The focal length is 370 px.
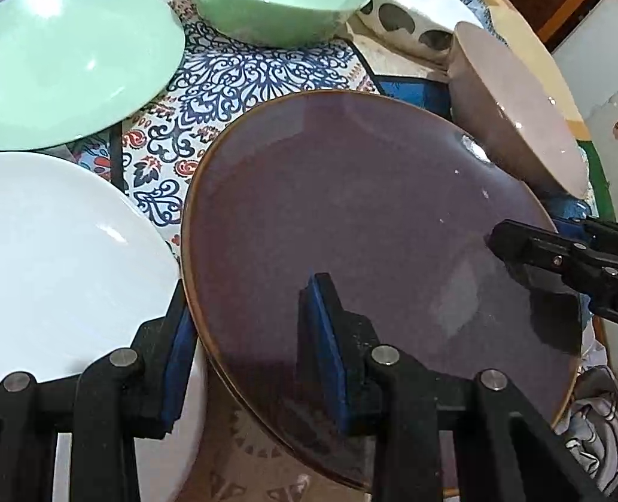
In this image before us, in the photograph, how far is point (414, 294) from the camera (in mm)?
153

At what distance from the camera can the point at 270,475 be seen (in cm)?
12.8

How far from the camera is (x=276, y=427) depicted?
0.096m

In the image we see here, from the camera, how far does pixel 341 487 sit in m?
0.132

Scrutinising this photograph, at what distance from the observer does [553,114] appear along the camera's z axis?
0.261m

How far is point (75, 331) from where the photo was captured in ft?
0.422

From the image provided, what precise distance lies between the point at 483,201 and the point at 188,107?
6.83 inches

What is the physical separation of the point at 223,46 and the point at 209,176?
138 mm

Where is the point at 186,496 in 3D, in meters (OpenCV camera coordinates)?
(-0.043, 0.101, 0.118)

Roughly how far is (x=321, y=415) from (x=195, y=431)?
0.161 ft

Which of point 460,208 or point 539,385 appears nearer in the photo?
point 539,385

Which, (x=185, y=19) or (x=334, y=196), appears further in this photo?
(x=185, y=19)

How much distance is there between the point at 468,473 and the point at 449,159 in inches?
6.51

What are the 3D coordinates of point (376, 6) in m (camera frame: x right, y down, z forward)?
(0.062, -0.192, 0.245)

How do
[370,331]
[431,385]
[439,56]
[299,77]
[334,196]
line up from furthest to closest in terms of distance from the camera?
1. [439,56]
2. [299,77]
3. [334,196]
4. [370,331]
5. [431,385]

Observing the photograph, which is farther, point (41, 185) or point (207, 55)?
point (207, 55)

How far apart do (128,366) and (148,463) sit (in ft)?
0.217

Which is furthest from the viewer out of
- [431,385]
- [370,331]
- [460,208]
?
[460,208]

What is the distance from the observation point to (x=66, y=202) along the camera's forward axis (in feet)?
0.458

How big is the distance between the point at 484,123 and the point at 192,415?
0.211m

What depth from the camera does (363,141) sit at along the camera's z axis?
0.569 feet

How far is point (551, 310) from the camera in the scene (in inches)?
6.42

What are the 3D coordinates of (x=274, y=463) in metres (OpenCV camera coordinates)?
(-0.011, 0.087, 0.131)
